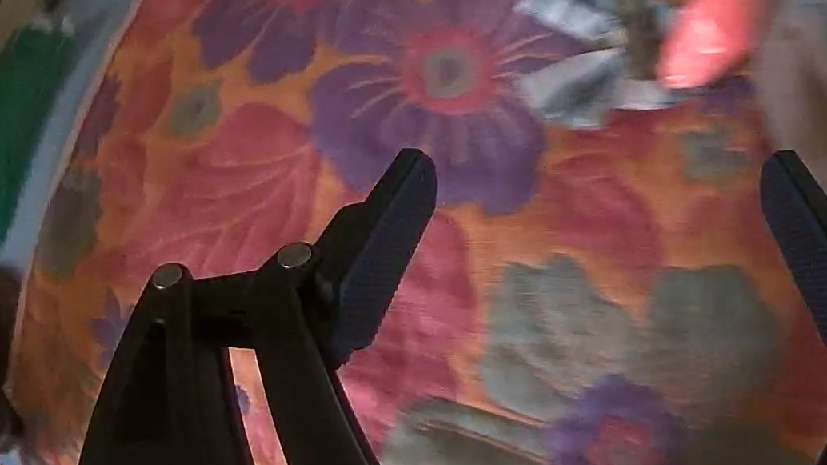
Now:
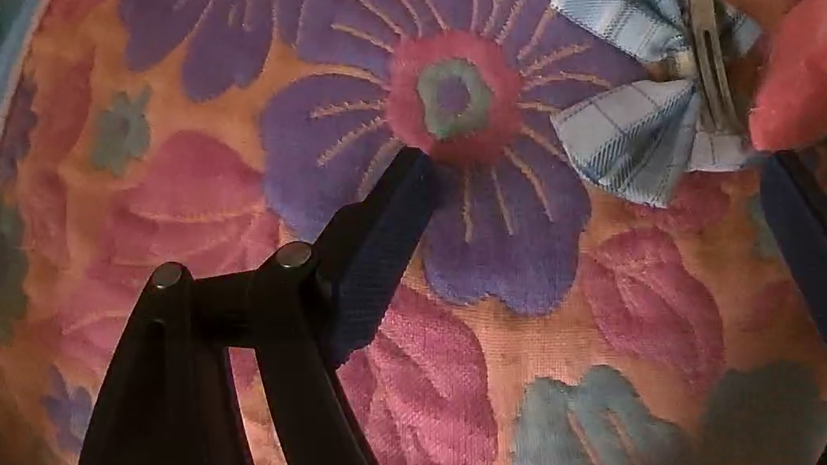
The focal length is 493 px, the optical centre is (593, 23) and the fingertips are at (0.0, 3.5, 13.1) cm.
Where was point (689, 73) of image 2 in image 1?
[621, 43]
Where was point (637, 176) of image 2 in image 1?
[578, 112]
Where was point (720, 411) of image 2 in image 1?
[662, 301]
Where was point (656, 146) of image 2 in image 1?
[594, 94]
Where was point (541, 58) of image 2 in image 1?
[513, 43]
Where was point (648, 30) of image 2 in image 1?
[591, 18]
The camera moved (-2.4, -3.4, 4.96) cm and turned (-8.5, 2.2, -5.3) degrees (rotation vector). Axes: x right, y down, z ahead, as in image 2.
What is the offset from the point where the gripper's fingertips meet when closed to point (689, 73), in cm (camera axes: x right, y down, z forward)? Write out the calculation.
Match in image 1: (621, 43)
Lens distortion: small
Without the rotation = (621, 43) rotated by (8.5, -2.2, 5.3) degrees = (604, -29)
Shift in y = -29 - 73 = -102 px
Pixels from centre = -29 - 23 = -52 px
Depth = (focal length · move down - pixels from centre · move ahead) / shift = (493 · (-3.4) - (-52) · 4.96) / (-102) = (-1676.2 - (-257.92)) / (-102) = -1418.28 / (-102) = 13.9 cm
Right of the camera = (x - centre x) · depth / focal length = (689 - 593) · 13.9 / 493 = 2.7 cm
Down from the camera = (y - centre y) · depth / focal length = (73 - 23) · 13.9 / 493 = 1.4 cm
From the fingertips = (right, down, depth) - fingertips = (2.7, 1.4, 13.9) - (0.0, 3.5, 13.1) = (2.7, -2.1, 0.8) cm
Is that point where the fingertips would close? maybe
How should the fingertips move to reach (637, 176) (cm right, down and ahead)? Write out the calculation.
Match in image 1: (578, 112)
Lens distortion: small
Without the rotation = (578, 112) rotated by (8.5, -2.2, 5.3) degrees = (555, 36)
Shift in y = 36 - 176 = -140 px
Pixels from centre = 36 - 23 = 13 px
Depth = (focal length · move down - pixels from centre · move ahead) / shift = (493 · (-3.4) - 13 · 4.96) / (-140) = (-1676.2 - 64.48) / (-140) = -1740.68 / (-140) = 12.4 cm
Right of the camera ≈ 1.1 cm
Down from the camera ≈ 4.0 cm
From the fingertips = (right, down, depth) - fingertips = (1.1, 4.0, 12.4) - (0.0, 3.5, 13.1) = (1.1, 0.5, -0.7) cm
Is that point where the fingertips would close? yes
